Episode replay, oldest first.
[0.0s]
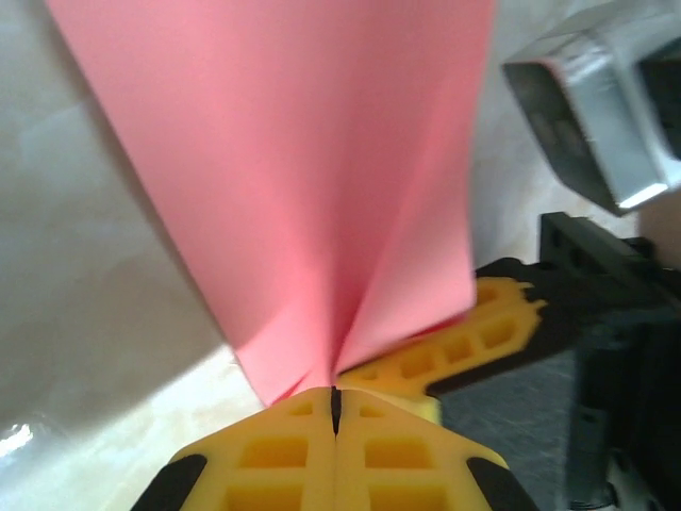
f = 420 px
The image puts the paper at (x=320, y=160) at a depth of 108mm.
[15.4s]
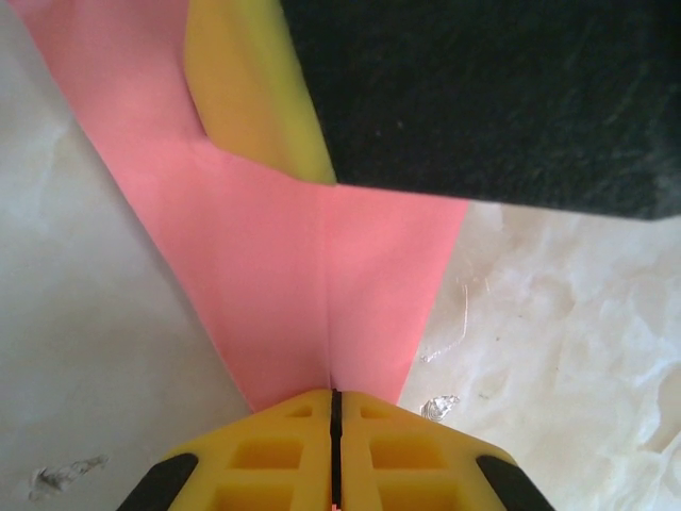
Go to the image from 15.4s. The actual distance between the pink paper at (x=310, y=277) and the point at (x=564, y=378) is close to 83mm.
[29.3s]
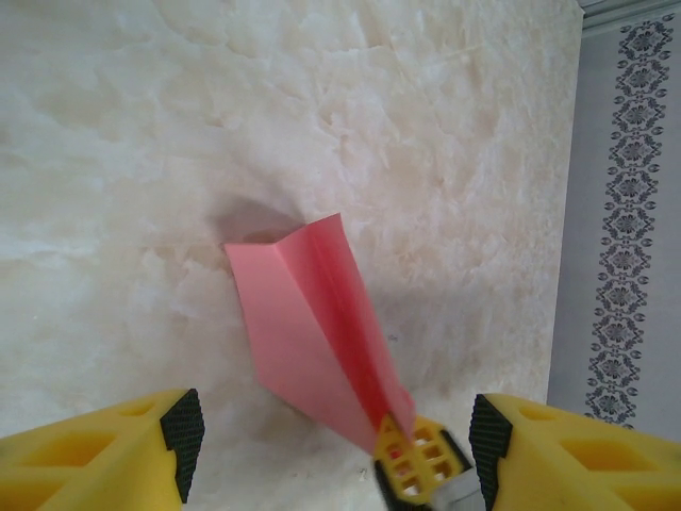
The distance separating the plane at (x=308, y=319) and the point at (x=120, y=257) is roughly 108mm.
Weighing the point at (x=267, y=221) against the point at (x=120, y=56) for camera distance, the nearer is the point at (x=120, y=56).
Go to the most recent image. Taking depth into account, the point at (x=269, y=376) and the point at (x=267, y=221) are 97mm apart.
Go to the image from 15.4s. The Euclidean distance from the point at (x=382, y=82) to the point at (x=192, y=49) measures 36mm.
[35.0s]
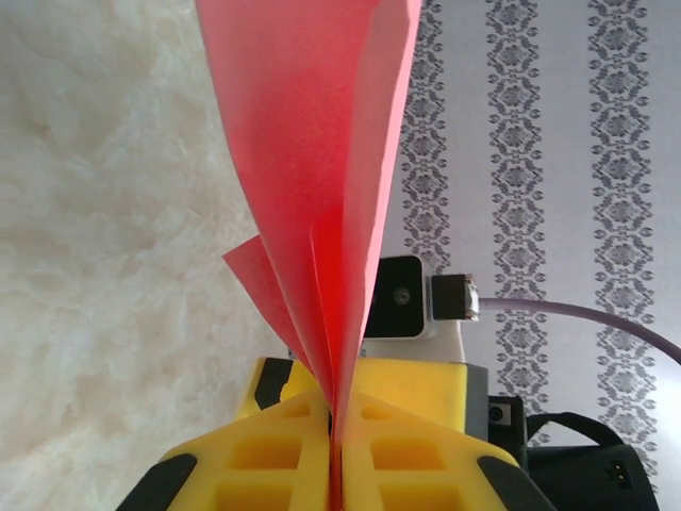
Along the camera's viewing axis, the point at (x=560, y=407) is 611mm out.
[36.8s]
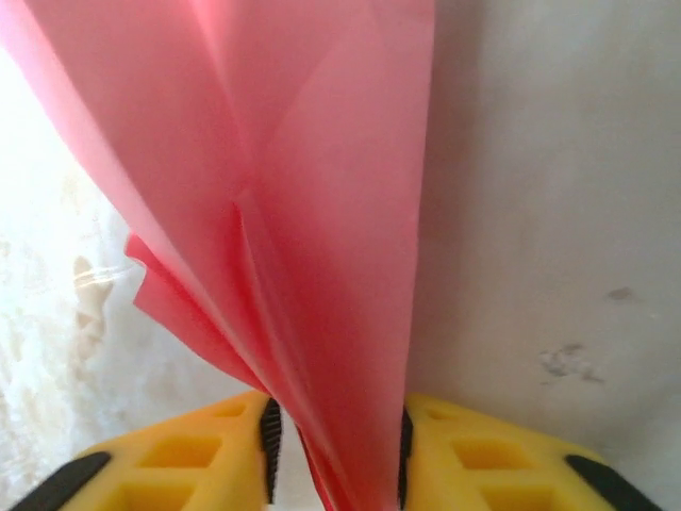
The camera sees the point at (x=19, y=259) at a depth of 210mm.
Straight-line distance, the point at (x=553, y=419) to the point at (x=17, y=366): 296mm.
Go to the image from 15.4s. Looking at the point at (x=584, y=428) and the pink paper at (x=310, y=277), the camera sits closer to the pink paper at (x=310, y=277).
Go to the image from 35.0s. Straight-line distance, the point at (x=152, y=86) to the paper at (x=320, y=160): 345mm.
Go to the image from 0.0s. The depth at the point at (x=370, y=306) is 125mm.
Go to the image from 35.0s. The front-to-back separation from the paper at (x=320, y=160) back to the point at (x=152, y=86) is 279mm.
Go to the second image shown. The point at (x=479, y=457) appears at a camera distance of 63mm.
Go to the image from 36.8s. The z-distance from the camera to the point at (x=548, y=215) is 73mm.
